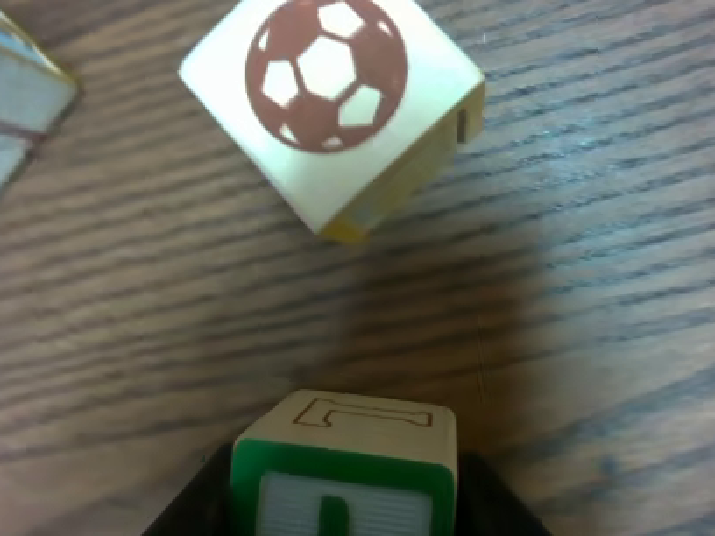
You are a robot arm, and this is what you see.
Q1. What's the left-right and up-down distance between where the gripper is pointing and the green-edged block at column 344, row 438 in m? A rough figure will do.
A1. Left: 0.00 m, then up: 0.02 m.

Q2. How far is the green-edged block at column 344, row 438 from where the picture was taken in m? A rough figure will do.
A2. Roughly 0.08 m.

